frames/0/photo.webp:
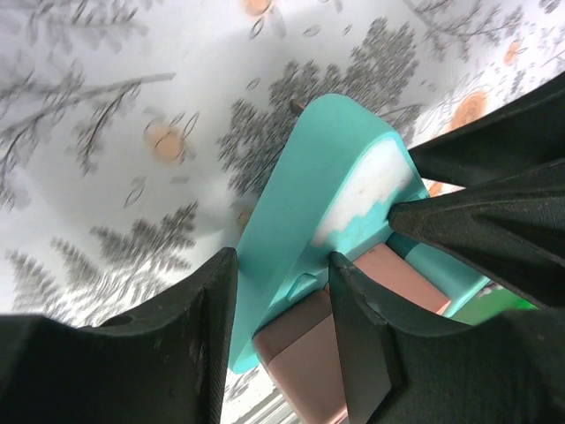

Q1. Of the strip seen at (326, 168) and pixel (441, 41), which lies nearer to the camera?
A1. strip seen at (326, 168)

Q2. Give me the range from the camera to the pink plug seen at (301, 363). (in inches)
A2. 5.4

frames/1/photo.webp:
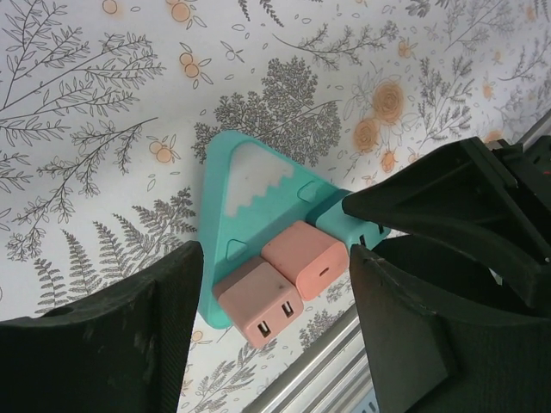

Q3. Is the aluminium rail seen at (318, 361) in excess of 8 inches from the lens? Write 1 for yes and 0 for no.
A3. 1

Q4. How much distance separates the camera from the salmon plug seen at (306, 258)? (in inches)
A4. 8.3

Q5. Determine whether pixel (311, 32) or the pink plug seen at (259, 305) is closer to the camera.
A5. pink plug seen at (259, 305)

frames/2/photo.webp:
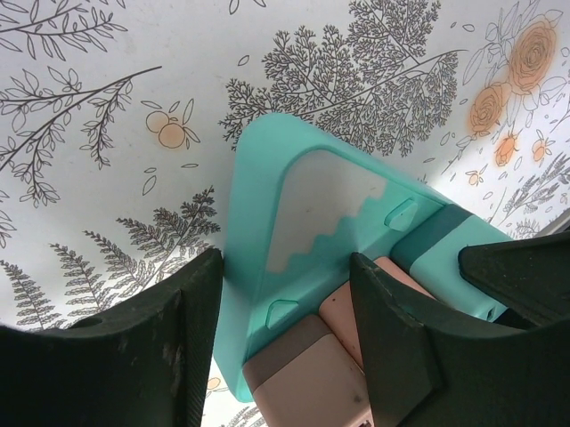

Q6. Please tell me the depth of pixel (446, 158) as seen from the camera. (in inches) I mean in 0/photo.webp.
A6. 6.9

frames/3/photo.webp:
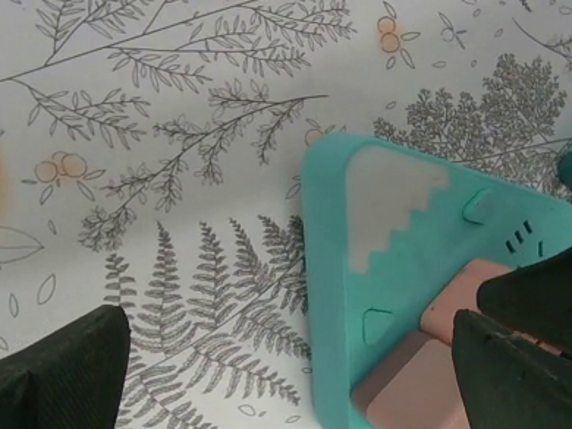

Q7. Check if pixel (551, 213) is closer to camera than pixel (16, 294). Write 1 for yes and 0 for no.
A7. 0

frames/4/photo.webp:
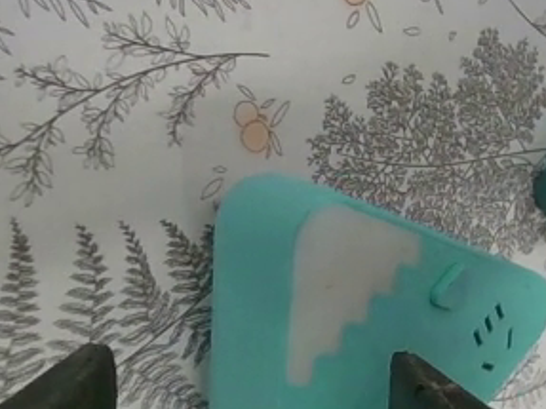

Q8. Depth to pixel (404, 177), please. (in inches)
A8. 10.6

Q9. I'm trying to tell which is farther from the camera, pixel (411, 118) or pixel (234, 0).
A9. pixel (411, 118)

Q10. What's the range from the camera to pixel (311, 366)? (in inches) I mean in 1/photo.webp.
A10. 12.7

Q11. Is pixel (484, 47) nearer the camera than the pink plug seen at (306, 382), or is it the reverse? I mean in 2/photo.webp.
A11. pink plug seen at (306, 382)

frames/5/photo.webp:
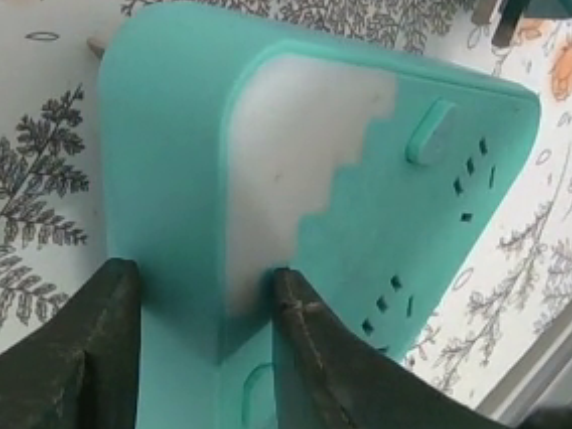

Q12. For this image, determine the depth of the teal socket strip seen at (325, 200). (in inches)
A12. 5.9

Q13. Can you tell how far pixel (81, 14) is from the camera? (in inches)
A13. 6.1

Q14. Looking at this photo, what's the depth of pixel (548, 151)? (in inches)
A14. 11.7

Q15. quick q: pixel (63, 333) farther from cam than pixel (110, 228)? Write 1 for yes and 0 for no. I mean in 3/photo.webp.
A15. 0

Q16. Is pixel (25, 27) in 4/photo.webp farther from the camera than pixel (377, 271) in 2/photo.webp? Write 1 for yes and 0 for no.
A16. 1

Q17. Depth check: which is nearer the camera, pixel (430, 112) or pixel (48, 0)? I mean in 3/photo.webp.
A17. pixel (48, 0)

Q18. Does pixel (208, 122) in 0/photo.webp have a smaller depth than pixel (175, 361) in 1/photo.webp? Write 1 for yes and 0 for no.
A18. 0

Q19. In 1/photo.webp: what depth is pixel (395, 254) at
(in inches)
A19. 8.9

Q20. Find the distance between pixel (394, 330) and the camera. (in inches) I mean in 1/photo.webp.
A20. 3.5

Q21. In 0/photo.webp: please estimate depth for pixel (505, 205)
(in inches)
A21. 5.0

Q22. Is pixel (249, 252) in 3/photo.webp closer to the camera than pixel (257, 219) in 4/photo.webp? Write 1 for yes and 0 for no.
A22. 0

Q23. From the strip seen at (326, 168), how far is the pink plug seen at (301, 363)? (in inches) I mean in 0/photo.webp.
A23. 3.1

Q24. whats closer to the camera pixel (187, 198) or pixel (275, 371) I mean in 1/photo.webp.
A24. pixel (187, 198)

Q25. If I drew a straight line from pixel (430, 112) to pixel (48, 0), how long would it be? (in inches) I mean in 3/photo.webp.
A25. 6.8

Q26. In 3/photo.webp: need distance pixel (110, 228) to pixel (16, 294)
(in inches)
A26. 1.7

